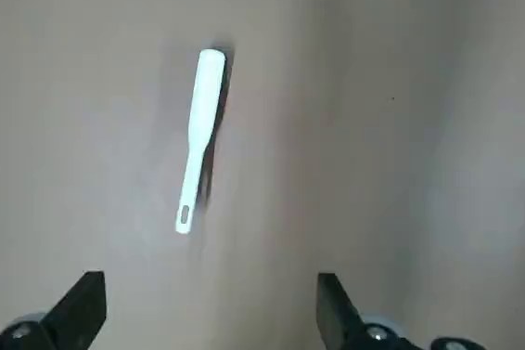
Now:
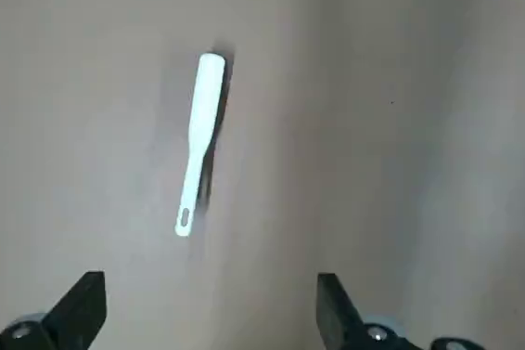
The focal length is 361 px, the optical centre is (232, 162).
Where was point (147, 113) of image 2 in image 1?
[147, 111]
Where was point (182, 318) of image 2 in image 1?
[182, 318]
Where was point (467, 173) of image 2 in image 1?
[471, 171]
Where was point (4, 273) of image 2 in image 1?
[3, 272]
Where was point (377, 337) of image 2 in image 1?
on the gripper
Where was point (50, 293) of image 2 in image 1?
[49, 292]
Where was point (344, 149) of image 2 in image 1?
[346, 146]
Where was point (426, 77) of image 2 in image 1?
[428, 74]
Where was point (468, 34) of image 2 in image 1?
[472, 30]
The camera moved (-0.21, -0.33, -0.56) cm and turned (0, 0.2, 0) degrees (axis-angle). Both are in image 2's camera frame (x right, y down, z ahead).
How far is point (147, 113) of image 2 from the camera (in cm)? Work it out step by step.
Match in image 1: (147, 111)
Lens distortion: small
Corrected for the turn = (147, 111) rotated by (0, -0.2, 0) degrees = (146, 111)
Parallax in y = 111 − 113 = -2 px, too small to triangulate
Depth ≈ 58.9 cm
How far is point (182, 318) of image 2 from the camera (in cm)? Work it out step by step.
Match in image 1: (182, 318)
Lens distortion: small
Corrected for the turn = (182, 318) rotated by (0, -0.2, 0) degrees = (181, 318)
Parallax in x = 181 − 182 = -1 px, too small to triangulate
Depth ≈ 63.7 cm
